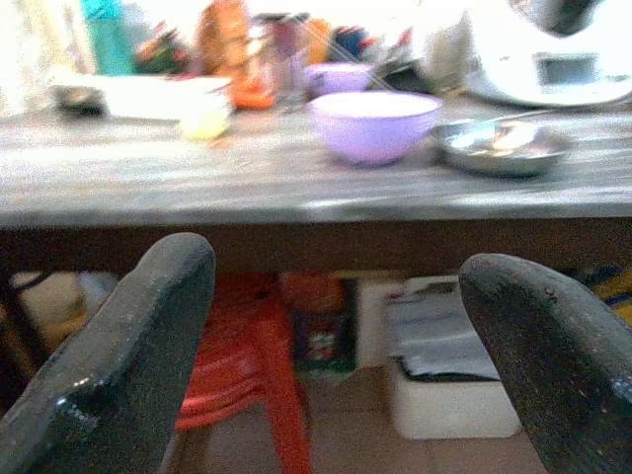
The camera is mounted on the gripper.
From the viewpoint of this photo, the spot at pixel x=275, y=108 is 75 centimeters away.
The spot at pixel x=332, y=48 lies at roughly 90 centimeters from the camera.
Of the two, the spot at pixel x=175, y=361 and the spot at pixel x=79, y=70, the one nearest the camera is the spot at pixel x=175, y=361.
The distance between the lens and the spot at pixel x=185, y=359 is 8 centimeters.
